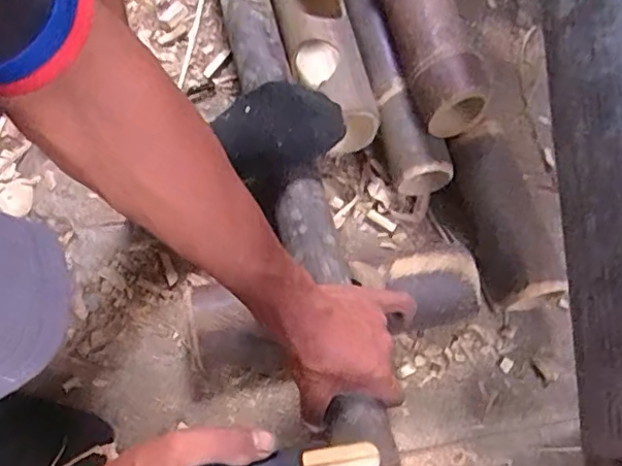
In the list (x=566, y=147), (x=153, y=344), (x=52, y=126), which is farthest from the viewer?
(x=153, y=344)

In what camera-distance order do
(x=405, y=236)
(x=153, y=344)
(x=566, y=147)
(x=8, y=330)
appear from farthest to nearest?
(x=405, y=236), (x=153, y=344), (x=566, y=147), (x=8, y=330)

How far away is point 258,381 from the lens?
1.907 feet

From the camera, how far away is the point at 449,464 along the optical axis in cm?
55.9

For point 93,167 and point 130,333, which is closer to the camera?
point 93,167

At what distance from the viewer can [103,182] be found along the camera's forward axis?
13.92 inches

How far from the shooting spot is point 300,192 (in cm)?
57.4

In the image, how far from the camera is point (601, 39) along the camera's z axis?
291 millimetres

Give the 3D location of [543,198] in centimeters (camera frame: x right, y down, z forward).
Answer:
(26.1, -3.8, 69.5)

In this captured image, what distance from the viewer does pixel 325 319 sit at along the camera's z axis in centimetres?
46.1

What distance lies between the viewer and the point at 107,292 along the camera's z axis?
2.001 feet

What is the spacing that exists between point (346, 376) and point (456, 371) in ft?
0.557

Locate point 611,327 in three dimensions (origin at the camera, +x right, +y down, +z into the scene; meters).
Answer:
(0.120, 0.039, 0.246)

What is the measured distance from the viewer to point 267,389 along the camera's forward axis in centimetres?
57.8

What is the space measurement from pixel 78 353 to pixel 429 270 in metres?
0.352

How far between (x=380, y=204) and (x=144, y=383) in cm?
30.9

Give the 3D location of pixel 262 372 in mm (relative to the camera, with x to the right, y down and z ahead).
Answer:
(-49, 140, 588)

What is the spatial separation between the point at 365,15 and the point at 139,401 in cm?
49.0

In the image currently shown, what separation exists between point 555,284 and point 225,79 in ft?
1.413

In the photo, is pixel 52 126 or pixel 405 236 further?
pixel 405 236

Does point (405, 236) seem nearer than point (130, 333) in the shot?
No

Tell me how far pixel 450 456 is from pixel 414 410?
52 mm

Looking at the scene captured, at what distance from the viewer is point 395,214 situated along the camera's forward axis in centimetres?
65.7
